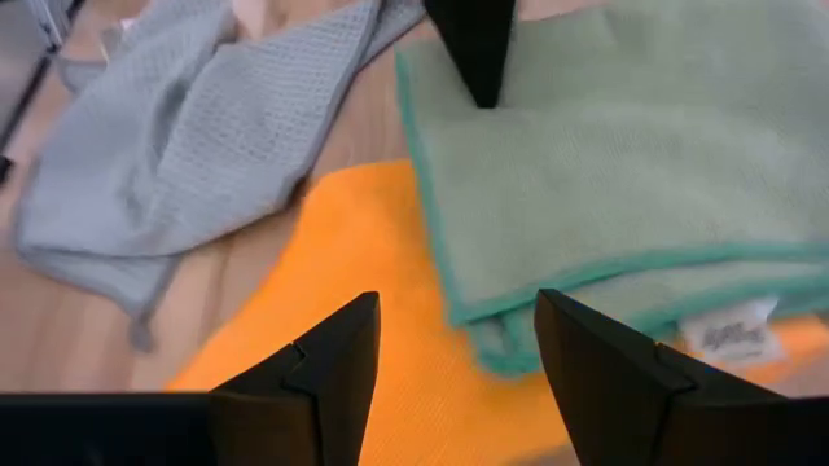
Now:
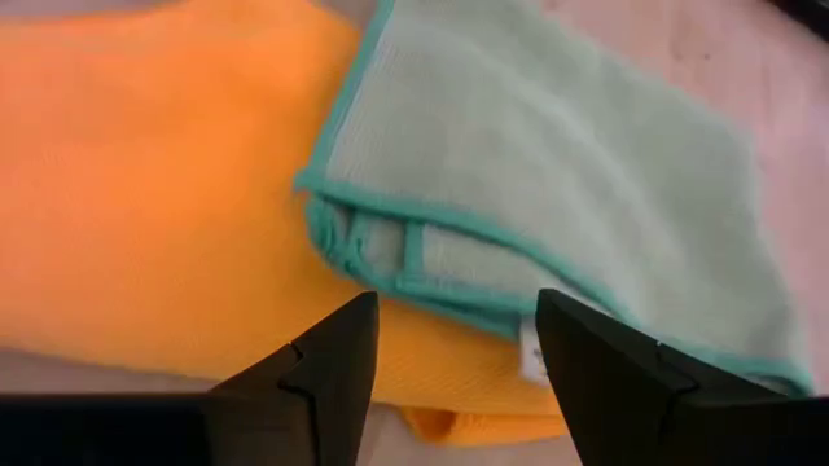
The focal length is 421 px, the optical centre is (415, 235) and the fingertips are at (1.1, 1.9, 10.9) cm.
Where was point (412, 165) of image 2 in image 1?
[512, 250]
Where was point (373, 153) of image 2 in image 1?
[481, 260]
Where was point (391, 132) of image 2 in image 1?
[483, 235]
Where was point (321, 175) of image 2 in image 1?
[462, 304]
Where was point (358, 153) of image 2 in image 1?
[473, 268]
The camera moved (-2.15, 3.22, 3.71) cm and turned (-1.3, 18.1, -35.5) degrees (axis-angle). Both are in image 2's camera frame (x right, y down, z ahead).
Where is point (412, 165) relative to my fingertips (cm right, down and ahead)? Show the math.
Match in image 1: (512, 250)
Lens distortion: small
Corrected for the turn = (512, 250) rotated by (1.3, -18.1, 35.5) degrees = (362, 254)
Shift in y = 254 - 165 = 89 px
Pixels from centre = 254 - 235 = 19 px
Depth = (focal length * move down - pixels from centre * move ahead) / shift = (421 * 3.22 - 19 * 3.71) / 89 = (1355.62 - 70.49) / 89 = 1285.13 / 89 = 14.4 cm
Right of the camera = (x - centre x) * depth / focal length = (412 - 415) * 14.4 / 421 = -0.1 cm
Down from the camera = (y - centre y) * depth / focal length = (165 - 235) * 14.4 / 421 = -2.4 cm
Offset = (right, down, depth) - fingertips = (-0.1, -2.4, 14.4) - (1.1, 1.9, 10.9) = (-1.2, -4.3, 3.5) cm
Is that point where the fingertips would close? no
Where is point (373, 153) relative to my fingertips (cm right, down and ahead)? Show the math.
Match in image 1: (481, 260)
Lens distortion: small
Corrected for the turn = (481, 260) rotated by (1.3, -18.1, 35.5) degrees = (331, 245)
Shift in y = 245 - 153 = 92 px
Pixels from centre = 245 - 235 = 10 px
Depth = (focal length * move down - pixels from centre * move ahead) / shift = (421 * 3.22 - 10 * 3.71) / 92 = (1355.62 - 37.1) / 92 = 1318.52 / 92 = 14.3 cm
Right of the camera = (x - centre x) * depth / focal length = (373 - 415) * 14.3 / 421 = -1.4 cm
Down from the camera = (y - centre y) * depth / focal length = (153 - 235) * 14.3 / 421 = -2.8 cm
Offset = (right, down, depth) - fingertips = (-1.4, -2.8, 14.3) - (1.1, 1.9, 10.9) = (-2.5, -4.7, 3.4) cm
Is that point where the fingertips would close? no
